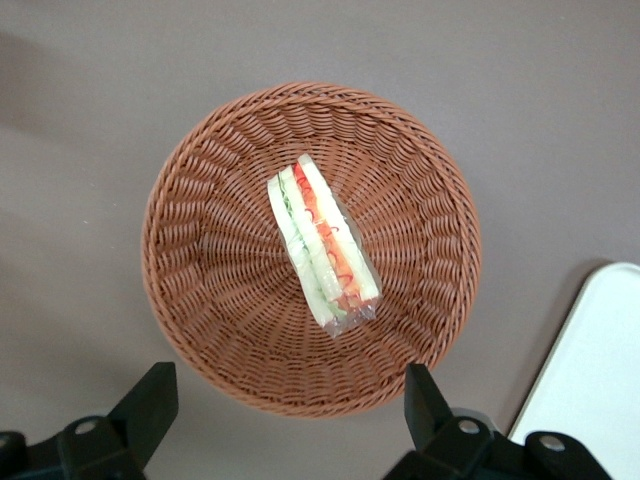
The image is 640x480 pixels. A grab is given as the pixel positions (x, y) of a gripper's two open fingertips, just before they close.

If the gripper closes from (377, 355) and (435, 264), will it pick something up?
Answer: No

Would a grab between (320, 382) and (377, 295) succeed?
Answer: No

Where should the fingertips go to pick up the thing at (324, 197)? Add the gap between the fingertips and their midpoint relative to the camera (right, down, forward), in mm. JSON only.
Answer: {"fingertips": [[282, 286], [389, 243]], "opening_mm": 87, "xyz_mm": [9, 15, 291]}

